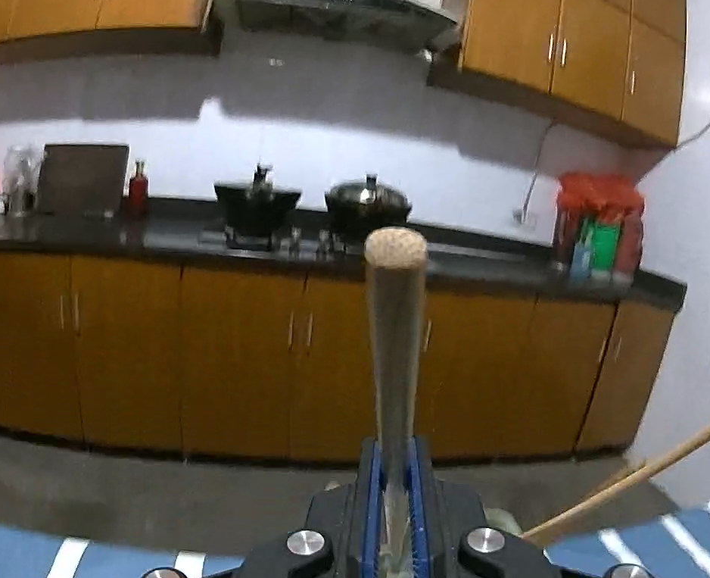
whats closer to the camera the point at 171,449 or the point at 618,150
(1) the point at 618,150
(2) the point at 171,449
(2) the point at 171,449
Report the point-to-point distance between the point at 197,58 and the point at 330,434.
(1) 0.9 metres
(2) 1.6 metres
(2) 1.6 metres
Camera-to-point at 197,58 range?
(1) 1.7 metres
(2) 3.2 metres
(1) 1.7 metres
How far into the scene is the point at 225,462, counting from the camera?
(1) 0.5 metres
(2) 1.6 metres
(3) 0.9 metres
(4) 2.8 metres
(2) 1.6 metres
